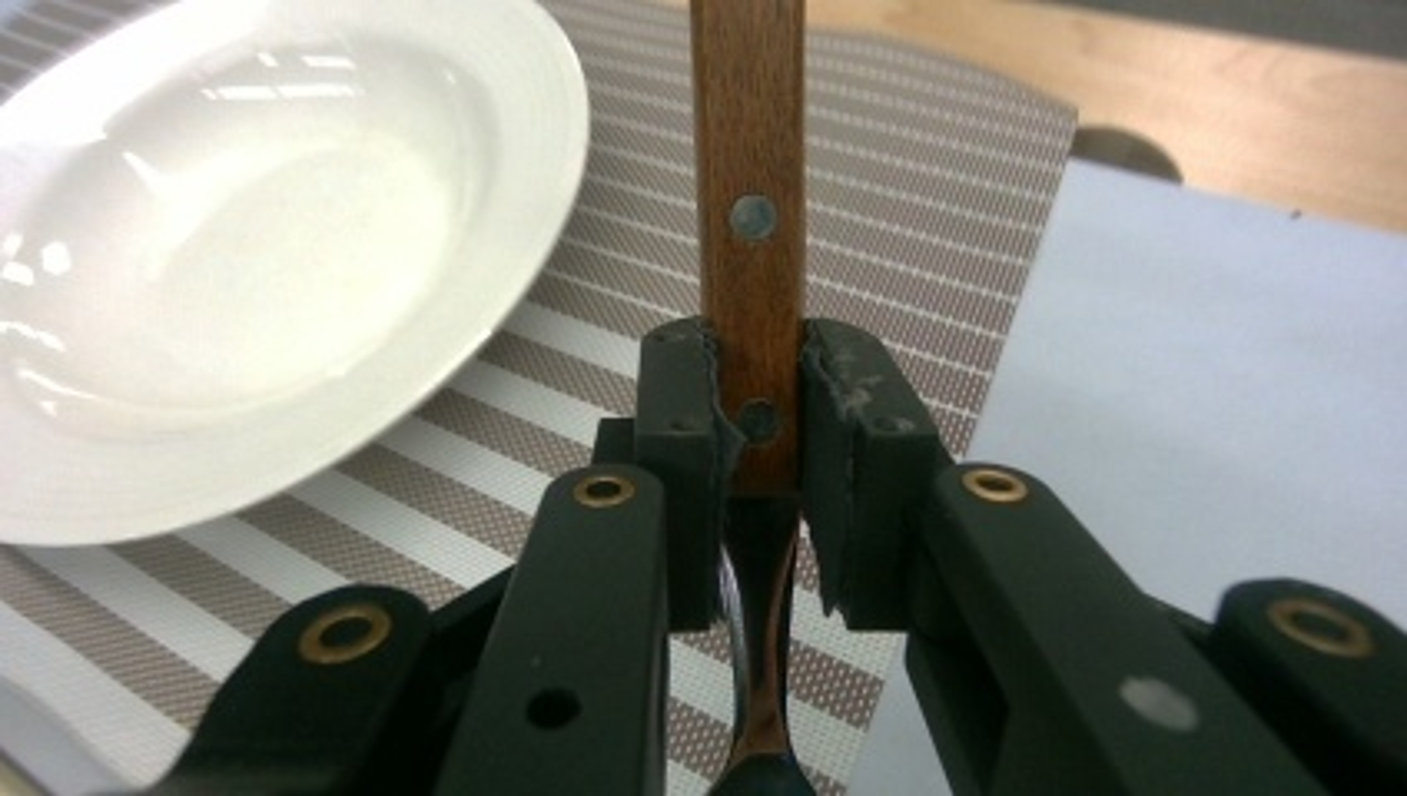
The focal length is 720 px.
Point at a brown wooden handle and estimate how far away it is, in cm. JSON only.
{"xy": [758, 137], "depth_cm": 8.8}
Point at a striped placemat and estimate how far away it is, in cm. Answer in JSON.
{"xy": [134, 621], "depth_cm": 18.5}
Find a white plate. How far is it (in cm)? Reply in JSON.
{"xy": [290, 164], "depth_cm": 25.1}
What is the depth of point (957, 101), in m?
0.24
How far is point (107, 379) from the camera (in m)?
0.21
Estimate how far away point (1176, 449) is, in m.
0.17
